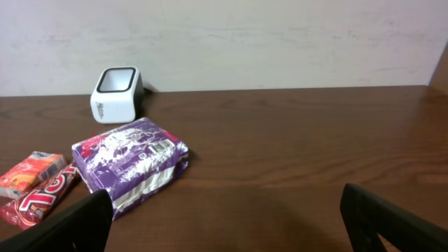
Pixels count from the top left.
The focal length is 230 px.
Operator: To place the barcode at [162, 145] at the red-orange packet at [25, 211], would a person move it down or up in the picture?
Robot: down
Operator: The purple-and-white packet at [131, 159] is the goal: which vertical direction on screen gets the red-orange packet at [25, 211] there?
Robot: up
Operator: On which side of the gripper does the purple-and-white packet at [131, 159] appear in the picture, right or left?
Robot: left
